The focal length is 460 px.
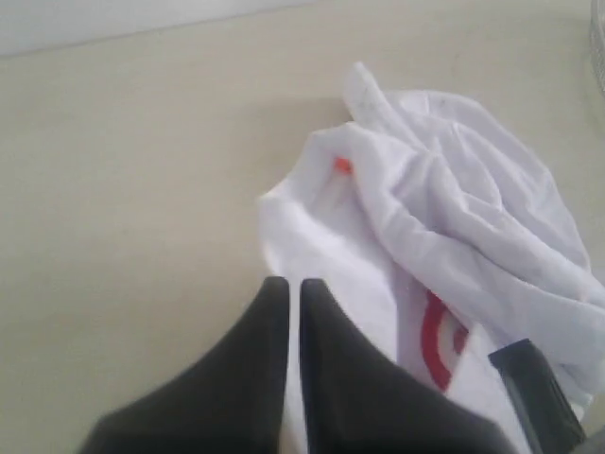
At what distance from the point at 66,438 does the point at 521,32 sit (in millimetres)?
613

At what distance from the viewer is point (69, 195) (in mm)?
432

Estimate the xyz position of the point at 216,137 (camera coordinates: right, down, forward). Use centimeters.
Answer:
(-8.5, -6.9, 46.9)

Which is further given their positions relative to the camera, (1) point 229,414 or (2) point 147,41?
(2) point 147,41

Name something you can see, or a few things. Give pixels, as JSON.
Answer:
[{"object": "small orange neck tag", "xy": [343, 165]}]

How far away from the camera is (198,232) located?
42.2cm

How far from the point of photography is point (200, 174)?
449mm

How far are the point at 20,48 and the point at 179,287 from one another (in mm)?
313

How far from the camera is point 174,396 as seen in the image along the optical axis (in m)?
0.06

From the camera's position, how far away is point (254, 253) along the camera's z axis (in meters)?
0.42

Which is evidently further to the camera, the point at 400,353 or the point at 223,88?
the point at 223,88

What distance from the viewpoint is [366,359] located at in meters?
0.07

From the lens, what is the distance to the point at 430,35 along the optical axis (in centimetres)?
54.9

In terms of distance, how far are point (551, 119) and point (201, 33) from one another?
39.5 cm

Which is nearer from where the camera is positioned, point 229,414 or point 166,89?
point 229,414

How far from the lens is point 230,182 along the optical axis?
44.7 centimetres

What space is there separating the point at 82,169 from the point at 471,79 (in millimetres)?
417

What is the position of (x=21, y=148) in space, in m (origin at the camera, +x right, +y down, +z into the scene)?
(-0.269, -0.056, 0.452)
